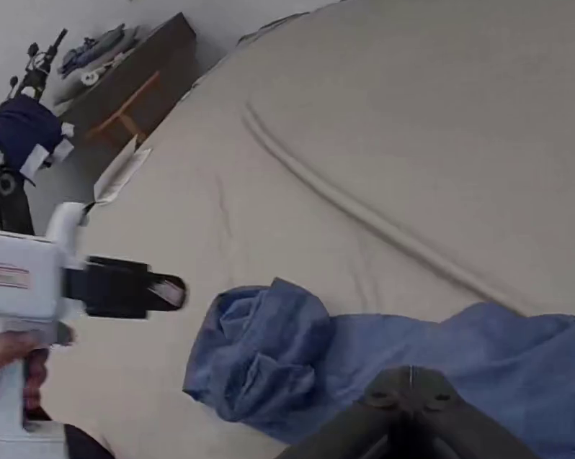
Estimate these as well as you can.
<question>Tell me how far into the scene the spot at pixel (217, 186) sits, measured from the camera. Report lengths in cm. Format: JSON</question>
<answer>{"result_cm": 78.9}</answer>
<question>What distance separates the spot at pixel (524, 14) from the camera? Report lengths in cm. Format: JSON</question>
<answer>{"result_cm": 61.0}</answer>
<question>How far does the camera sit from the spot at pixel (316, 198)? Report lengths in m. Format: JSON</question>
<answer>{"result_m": 0.577}</answer>
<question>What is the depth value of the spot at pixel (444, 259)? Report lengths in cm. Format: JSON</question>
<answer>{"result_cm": 38.4}</answer>
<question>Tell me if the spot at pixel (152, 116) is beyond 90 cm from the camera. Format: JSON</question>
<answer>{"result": true}</answer>
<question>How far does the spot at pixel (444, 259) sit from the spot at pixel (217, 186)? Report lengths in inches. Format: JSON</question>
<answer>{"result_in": 20.0}</answer>
